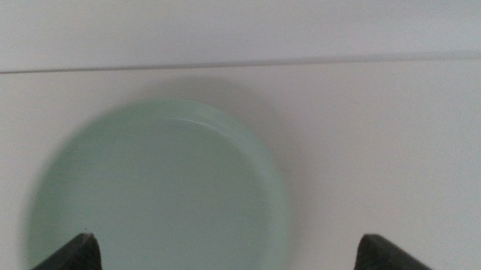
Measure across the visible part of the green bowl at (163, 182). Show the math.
Physical size: about 18.9 cm
Edges: (30, 211), (287, 211)
Apparent size = 287 - 30 = 257 px
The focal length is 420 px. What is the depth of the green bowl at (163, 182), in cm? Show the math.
Distance from the camera = focal length * physical size / apparent size = 420 * 18.9 / 257 = 30.9 cm
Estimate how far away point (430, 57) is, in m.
0.305
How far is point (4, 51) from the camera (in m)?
0.314
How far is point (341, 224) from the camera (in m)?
0.293
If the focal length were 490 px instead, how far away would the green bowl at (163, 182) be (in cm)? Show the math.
Distance from the camera = focal length * physical size / apparent size = 490 * 18.9 / 257 = 36.0 cm
